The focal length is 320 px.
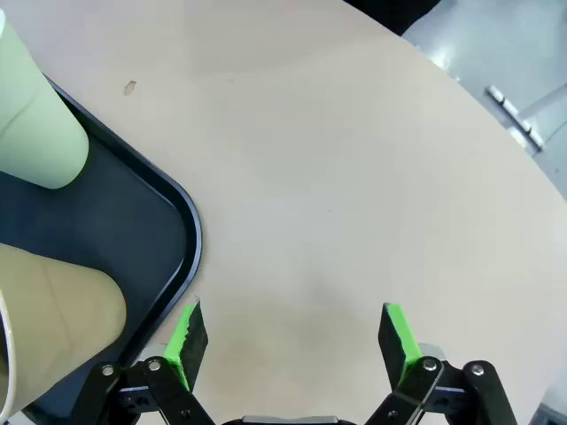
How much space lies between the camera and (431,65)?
12.12 inches

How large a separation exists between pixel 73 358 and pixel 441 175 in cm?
32.6

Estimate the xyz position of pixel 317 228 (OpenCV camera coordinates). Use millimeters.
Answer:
(27, 4, 261)

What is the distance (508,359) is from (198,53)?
449 millimetres

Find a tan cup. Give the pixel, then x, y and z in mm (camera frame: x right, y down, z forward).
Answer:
(53, 328), at (-102, 46, 111)

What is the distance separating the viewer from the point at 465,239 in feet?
0.913

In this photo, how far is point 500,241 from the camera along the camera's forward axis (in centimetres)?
28.4

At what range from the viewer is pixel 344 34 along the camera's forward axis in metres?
0.297

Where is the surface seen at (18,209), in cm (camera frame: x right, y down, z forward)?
(-24.9, -1.4, 22.6)

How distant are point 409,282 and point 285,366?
5.02 inches

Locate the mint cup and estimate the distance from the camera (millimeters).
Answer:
(35, 133), 158 millimeters

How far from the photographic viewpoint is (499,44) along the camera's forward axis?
148.0 centimetres

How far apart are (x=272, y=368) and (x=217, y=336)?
0.166 feet

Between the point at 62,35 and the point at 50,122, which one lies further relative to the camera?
the point at 62,35

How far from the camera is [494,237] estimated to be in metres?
0.284

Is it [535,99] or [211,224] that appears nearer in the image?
[211,224]

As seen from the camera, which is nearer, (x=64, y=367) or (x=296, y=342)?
(x=64, y=367)

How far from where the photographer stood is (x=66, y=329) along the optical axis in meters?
0.124

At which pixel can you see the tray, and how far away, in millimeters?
(182, 240), 242 millimeters

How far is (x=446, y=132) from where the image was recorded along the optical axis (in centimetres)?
29.4
